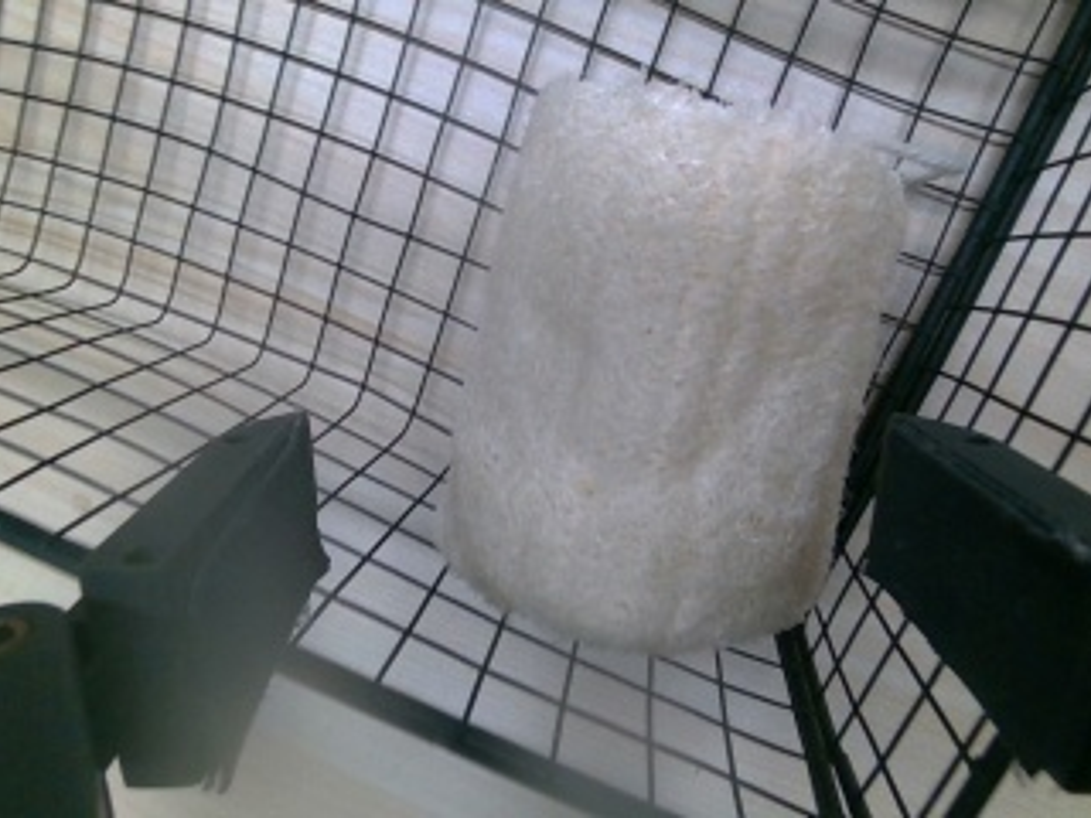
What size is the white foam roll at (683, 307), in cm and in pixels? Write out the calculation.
Actual size ≈ 7.3 cm
Edges: (605, 647), (730, 109)
Size in the image = √((730 − 605)² + (647 − 109)²) = 552 px
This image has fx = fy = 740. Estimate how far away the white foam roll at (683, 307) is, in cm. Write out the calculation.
Distance from the camera = focal length × actual size ÷ size in the image = 740 × 7.3 ÷ 552 = 9.8 cm
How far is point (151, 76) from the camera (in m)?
0.171
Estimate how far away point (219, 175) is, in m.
0.172
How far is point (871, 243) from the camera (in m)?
0.098
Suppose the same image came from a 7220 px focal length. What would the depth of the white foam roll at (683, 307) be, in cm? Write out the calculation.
Distance from the camera = focal length × actual size ÷ size in the image = 7220 × 7.3 ÷ 552 = 95.5 cm
